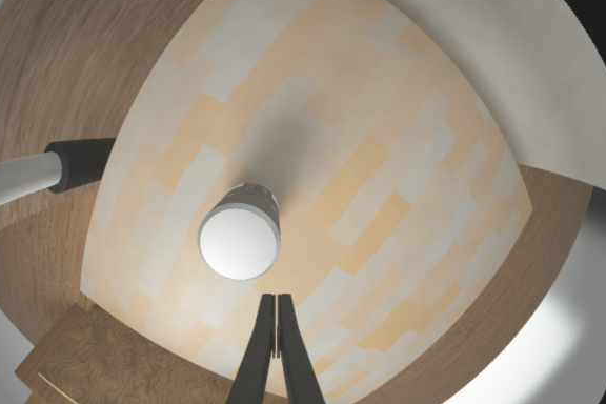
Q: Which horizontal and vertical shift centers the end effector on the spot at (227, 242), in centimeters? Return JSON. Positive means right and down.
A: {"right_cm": -4.1, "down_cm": -0.3}
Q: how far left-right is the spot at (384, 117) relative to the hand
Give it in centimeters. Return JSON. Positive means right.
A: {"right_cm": 14.0}
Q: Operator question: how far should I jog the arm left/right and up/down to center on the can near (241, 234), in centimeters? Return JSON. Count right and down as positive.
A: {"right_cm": -2.9, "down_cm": -1.0}
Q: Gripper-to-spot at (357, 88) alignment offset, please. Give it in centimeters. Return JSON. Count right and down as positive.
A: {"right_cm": 10.1, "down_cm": -16.4}
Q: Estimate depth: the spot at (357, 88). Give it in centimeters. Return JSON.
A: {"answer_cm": 23.9}
